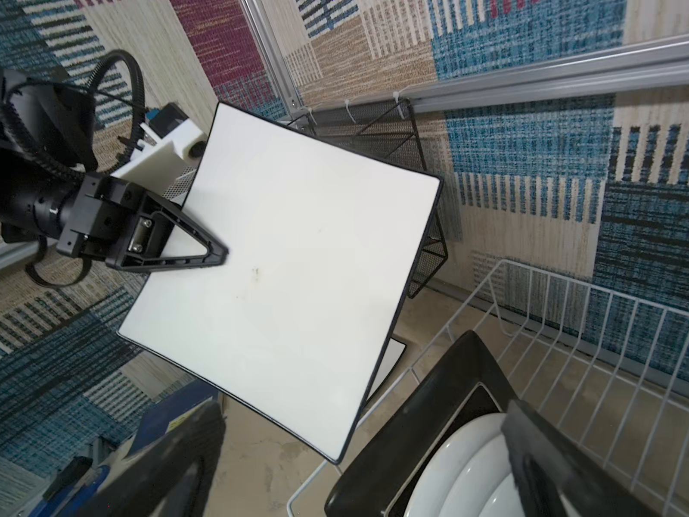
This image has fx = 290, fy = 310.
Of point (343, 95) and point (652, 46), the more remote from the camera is point (343, 95).
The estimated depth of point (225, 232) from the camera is 27.0cm.
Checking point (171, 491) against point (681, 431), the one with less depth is point (171, 491).
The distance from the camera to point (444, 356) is 27.7cm.
